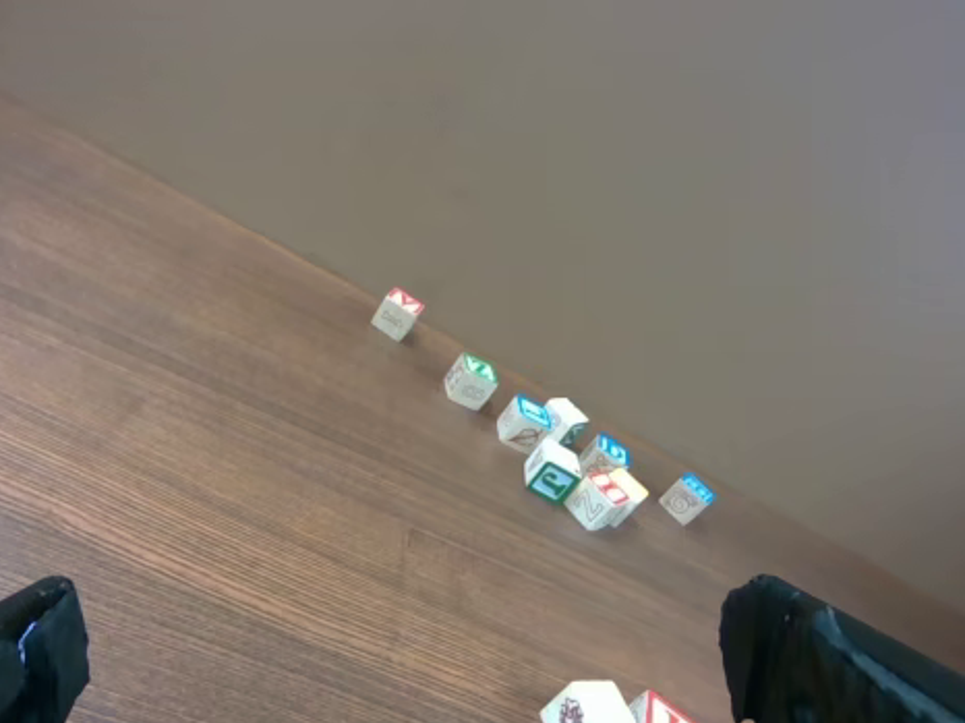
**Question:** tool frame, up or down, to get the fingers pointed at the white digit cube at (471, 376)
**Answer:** Down

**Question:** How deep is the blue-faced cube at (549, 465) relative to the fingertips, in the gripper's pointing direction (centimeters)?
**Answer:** 33.8 cm

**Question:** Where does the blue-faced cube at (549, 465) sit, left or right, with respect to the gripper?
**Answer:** Right

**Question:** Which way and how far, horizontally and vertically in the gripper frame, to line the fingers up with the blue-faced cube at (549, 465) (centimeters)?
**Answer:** 9.5 cm right / 20.1 cm down

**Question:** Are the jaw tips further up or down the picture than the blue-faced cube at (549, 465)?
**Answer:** Down

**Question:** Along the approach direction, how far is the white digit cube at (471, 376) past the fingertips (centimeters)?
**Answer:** 41.1 cm

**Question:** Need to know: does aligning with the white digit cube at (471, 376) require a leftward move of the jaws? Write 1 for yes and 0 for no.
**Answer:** 0

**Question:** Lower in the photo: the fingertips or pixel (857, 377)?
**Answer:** The fingertips

